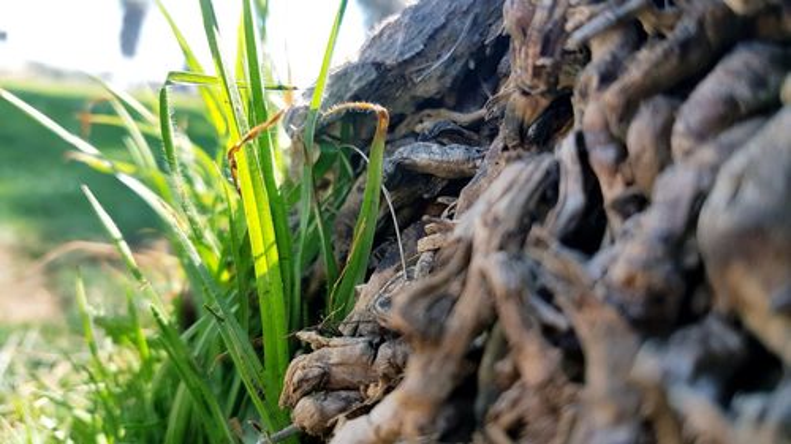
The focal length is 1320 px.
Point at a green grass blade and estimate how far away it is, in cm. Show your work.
Pixel: (225, 312)
Edges: (127, 176), (282, 425)
Size in pixels = √((282 − 127)² + (425 − 176)²) = 293 px
Physical size ≈ 11.3 cm
Distance = focal length × physical size / size in pixels = 1320 × 11.3 / 293 = 50.9 cm
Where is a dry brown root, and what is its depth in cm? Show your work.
Pixel: (451, 313)
Edges: (382, 440), (543, 155)
Size in pixels = √((543 − 382)² + (440 − 155)²) = 327 px
Physical size ≈ 9.8 cm
Distance = focal length × physical size / size in pixels = 1320 × 9.8 / 327 = 39.6 cm
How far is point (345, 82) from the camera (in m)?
0.596
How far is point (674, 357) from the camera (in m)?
0.339
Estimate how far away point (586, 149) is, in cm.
39.5
